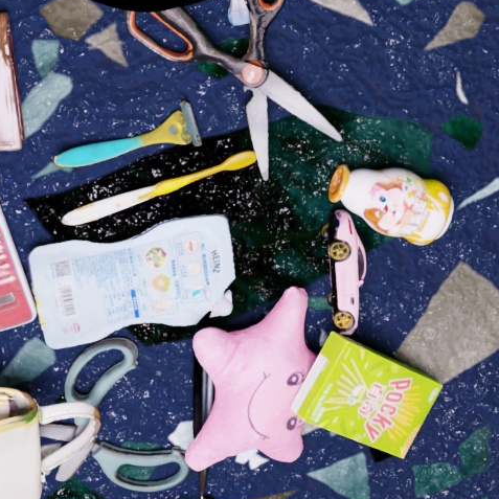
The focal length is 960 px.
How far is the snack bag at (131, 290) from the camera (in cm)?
90.4
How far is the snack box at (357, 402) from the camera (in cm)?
92.3
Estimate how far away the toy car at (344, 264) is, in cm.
90.6
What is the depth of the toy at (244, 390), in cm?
92.3
